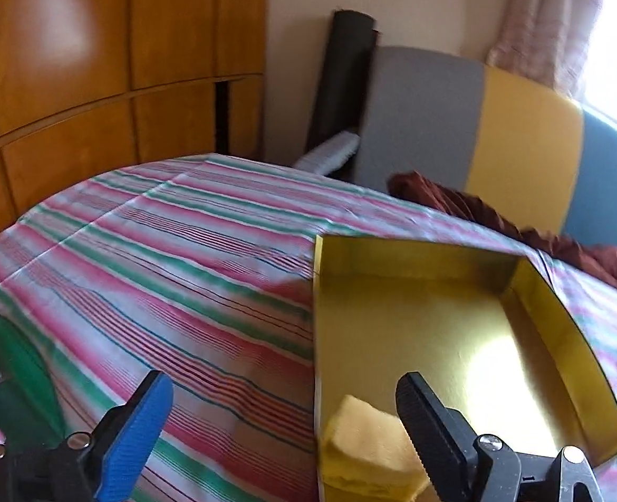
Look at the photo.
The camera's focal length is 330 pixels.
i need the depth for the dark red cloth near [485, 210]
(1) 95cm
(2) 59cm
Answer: (2)
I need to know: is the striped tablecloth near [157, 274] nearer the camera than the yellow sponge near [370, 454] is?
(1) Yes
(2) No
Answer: (2)
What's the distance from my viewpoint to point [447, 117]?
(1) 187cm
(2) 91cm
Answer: (2)
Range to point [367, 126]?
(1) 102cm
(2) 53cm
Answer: (1)
